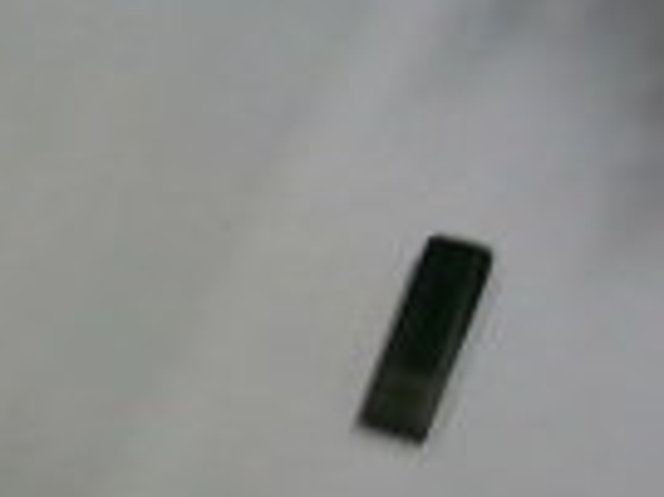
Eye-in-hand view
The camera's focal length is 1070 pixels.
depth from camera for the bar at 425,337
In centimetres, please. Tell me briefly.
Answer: Approximately 27.7cm.
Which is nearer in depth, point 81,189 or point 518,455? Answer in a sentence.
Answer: Point 518,455 sits closer.
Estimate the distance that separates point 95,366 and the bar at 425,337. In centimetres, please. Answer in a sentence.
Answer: My estimate is 8.5cm.
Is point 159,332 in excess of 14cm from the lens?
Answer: yes
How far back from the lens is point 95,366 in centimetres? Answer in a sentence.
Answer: That's 27.4cm.
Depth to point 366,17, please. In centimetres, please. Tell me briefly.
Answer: Looks like 38.3cm.
